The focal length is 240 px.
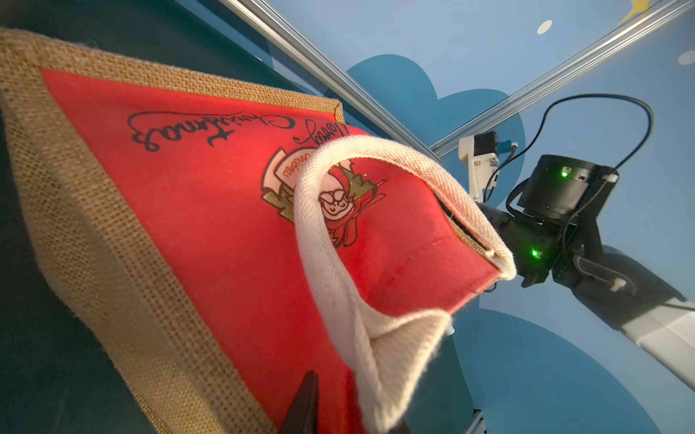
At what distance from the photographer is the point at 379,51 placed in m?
0.459

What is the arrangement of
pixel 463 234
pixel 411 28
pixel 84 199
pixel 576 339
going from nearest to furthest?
pixel 84 199, pixel 463 234, pixel 411 28, pixel 576 339

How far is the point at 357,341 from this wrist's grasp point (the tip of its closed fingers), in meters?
0.021

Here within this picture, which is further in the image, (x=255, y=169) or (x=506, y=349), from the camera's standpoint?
(x=506, y=349)

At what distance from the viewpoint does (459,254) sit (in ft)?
0.420

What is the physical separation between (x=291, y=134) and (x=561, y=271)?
312 millimetres

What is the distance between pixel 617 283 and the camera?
0.230 meters

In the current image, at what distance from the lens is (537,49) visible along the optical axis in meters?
0.500

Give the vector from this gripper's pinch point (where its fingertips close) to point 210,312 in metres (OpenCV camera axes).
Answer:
(-0.054, -0.016, 0.003)

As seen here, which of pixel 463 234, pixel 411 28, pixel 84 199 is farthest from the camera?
pixel 411 28

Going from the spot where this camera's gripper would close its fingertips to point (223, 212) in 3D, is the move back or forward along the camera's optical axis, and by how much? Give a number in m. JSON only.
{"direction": "forward", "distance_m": 0.032}

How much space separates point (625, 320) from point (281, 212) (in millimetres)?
325

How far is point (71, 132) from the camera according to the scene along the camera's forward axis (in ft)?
0.331

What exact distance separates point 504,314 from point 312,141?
0.657m

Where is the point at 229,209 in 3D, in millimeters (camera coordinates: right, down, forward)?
(-61, -6, 130)

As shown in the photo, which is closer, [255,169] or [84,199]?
[84,199]

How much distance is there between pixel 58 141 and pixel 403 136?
64.6 cm

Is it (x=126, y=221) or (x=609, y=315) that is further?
(x=609, y=315)

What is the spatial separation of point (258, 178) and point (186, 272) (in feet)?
0.224

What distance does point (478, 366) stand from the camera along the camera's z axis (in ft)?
2.103

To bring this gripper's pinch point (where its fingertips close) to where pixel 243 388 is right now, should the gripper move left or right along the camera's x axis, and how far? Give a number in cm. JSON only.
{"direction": "left", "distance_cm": 3.5}

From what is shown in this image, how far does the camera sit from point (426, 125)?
65.7cm

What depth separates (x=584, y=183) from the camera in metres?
0.245

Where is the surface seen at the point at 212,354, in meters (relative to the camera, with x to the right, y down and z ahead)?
(-0.047, 0.045, 0.088)

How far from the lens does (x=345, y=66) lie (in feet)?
1.558

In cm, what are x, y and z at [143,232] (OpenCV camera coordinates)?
(-7.8, 0.4, 9.5)

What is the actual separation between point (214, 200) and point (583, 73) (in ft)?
2.578
